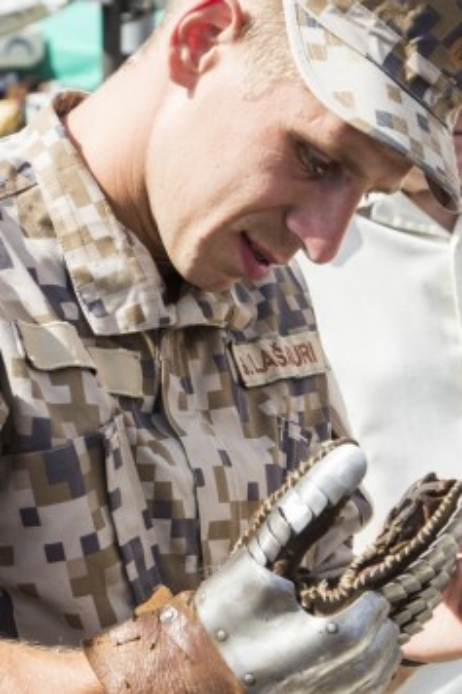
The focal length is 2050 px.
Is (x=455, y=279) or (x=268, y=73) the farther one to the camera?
(x=455, y=279)

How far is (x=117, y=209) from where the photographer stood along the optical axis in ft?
7.06

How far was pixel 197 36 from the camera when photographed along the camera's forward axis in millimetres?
2045

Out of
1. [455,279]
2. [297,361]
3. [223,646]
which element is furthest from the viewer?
[455,279]

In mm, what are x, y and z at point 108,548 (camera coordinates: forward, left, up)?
(2016, 121, -199)

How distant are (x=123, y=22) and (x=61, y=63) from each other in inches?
104

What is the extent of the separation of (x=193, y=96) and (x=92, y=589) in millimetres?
499

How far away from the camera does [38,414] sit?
6.43 ft

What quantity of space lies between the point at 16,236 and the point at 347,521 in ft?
1.99

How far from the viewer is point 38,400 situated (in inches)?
77.3

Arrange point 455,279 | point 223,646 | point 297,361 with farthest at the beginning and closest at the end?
point 455,279 → point 297,361 → point 223,646

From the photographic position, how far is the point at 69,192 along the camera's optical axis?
2118mm

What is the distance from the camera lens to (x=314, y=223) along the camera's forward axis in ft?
6.70

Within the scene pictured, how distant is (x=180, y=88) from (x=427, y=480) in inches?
19.4

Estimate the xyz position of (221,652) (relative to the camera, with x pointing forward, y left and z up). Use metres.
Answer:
(1.82, 0.01, -0.27)

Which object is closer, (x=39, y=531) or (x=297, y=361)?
(x=39, y=531)

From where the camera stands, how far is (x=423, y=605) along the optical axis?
1939mm

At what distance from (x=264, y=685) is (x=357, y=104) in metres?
0.56

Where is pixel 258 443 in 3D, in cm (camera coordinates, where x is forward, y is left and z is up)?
(225, -3, -11)

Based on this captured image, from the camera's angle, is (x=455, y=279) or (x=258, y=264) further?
(x=455, y=279)

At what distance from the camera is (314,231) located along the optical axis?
204 cm

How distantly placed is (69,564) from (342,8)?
599mm

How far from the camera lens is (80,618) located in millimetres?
2022
